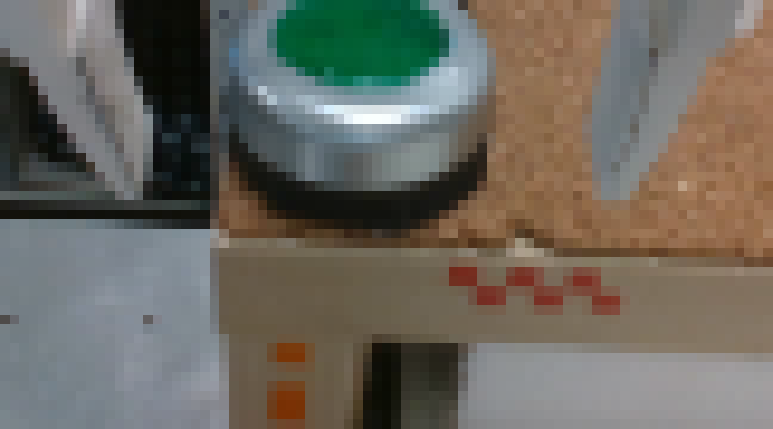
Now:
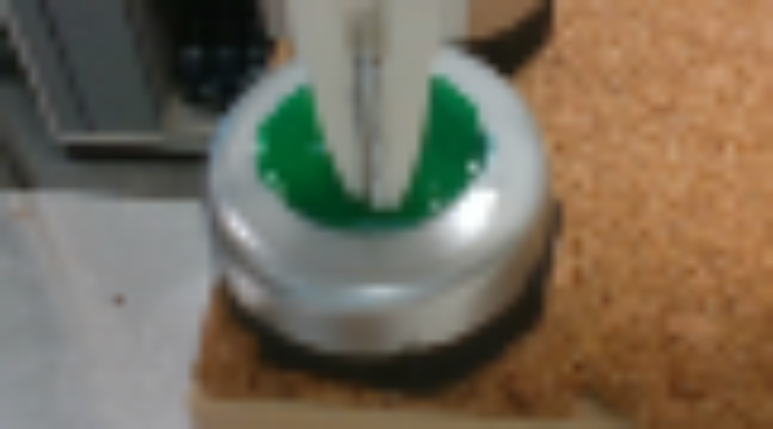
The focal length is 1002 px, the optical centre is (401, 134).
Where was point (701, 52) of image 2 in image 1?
[585, 12]
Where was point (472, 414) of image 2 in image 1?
[435, 247]
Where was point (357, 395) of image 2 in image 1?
[347, 233]
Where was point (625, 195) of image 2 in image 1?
[535, 105]
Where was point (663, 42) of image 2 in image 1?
[555, 6]
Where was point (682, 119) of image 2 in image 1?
[573, 57]
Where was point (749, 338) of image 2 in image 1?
[633, 195]
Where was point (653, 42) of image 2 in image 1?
[548, 5]
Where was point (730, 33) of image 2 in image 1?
[604, 0]
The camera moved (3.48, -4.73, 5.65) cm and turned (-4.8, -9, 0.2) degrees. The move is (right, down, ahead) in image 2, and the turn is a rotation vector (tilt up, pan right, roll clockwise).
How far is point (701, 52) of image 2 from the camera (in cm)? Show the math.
Match in image 1: (585, 12)
Lens distortion: small
Corrected for the turn = (585, 12) rotated by (4.8, 9, -0.2) degrees = (757, -83)
Parallax in y = -83 − 52 = -135 px
Pixels from centre = -83 − 134 = -217 px
Depth = (focal length × move down − pixels from centre × move ahead) ÷ parallax = (1002 × (-4.73) − (-217) × 5.65) ÷ (-135) = (-4739.46 − (-1226.05)) ÷ (-135) = -3513.41 ÷ (-135) = 26.0 cm
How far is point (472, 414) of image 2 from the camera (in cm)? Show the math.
Match in image 1: (435, 247)
Lens distortion: small
Corrected for the turn = (435, 247) rotated by (4.8, 9, -0.2) degrees = (594, 163)
Parallax in y = 163 − 414 = -251 px
Pixels from centre = 163 − 134 = 29 px
Depth = (focal length × move down − pixels from centre × move ahead) ÷ parallax = (1002 × (-4.73) − 29 × 5.65) ÷ (-251) = (-4739.46 − 163.85) ÷ (-251) = -4903.31 ÷ (-251) = 19.5 cm
